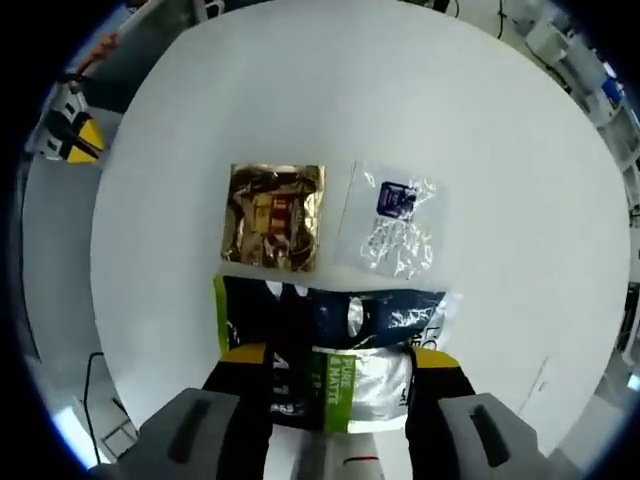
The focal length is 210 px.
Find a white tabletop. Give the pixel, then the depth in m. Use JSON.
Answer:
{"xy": [480, 130], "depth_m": 0.120}

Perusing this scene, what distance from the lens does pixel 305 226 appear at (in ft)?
0.405

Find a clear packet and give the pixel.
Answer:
[394,220]

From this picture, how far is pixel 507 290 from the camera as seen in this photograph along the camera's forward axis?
0.121 meters

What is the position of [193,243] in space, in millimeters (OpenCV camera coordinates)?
(-100, -5, 127)

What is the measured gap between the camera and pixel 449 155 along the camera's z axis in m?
0.121

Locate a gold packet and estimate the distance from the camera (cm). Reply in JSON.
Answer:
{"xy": [274, 218], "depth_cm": 12.3}

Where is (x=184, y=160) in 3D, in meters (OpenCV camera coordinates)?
(-0.120, -0.073, 0.127)

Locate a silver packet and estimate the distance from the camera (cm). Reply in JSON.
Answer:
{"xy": [351, 384], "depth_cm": 11.9}

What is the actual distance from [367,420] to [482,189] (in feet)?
0.621

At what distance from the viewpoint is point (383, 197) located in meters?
0.123

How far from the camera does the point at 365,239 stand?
0.405 feet

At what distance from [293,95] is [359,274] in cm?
13.7

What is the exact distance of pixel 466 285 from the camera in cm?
12.2

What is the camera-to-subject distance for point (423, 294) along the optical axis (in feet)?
0.383

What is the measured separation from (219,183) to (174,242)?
5.8 cm

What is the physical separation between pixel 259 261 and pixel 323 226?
0.045 m

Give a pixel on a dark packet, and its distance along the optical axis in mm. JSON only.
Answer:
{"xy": [335, 312], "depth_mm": 119}

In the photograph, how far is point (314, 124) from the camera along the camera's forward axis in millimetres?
124
